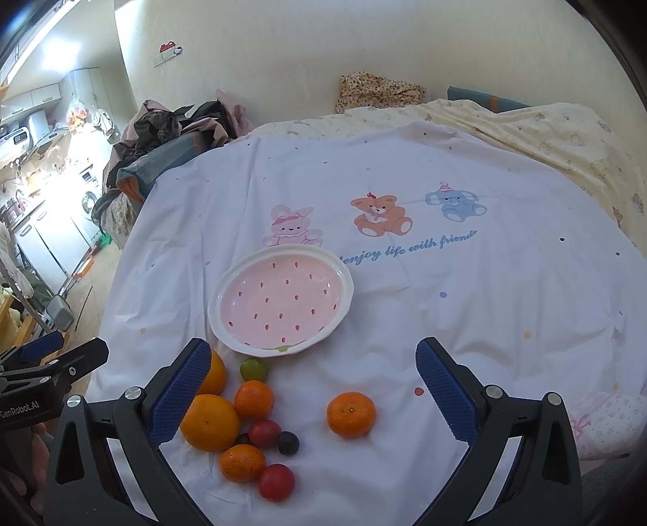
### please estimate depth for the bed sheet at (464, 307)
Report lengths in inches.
11 in from the camera.

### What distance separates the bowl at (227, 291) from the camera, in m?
It's 0.36 m away.

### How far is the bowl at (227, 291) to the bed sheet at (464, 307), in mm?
Roughly 331 mm in a straight line.

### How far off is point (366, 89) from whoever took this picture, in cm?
Depth: 127 cm.

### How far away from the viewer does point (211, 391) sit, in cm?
Estimated at 23 cm.

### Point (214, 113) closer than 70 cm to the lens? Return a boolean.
False

